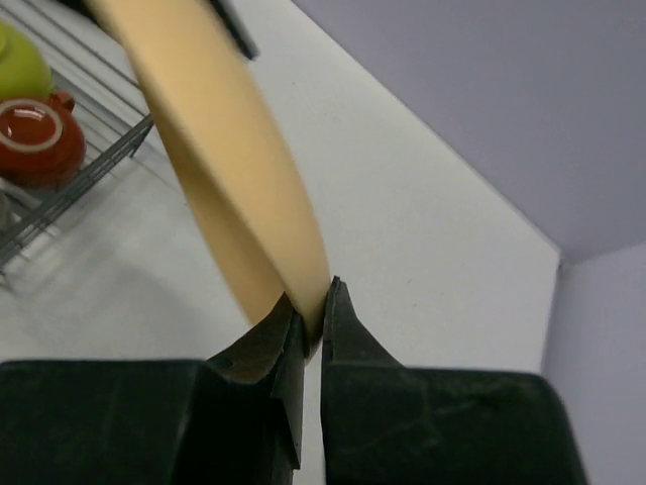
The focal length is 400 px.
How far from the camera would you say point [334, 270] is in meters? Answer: 0.536 m.
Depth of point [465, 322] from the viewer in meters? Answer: 0.619 m.
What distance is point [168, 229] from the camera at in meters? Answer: 0.450 m.
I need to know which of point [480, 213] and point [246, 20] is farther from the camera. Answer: Point [480, 213].
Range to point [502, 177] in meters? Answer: 0.749 m.
